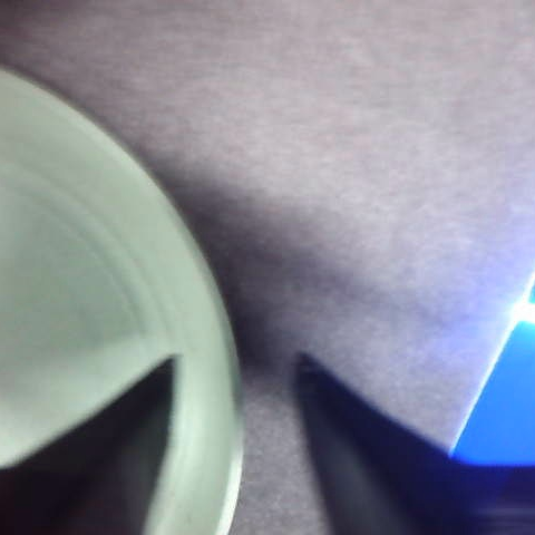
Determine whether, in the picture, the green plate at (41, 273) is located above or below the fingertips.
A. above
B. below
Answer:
A. above
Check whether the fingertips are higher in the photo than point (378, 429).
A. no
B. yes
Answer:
B. yes
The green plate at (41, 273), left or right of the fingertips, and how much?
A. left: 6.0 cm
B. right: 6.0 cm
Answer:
A. left: 6.0 cm
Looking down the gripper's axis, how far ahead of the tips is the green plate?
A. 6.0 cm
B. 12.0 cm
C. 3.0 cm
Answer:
C. 3.0 cm
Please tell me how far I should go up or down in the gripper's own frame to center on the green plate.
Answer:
up: 1.6 cm
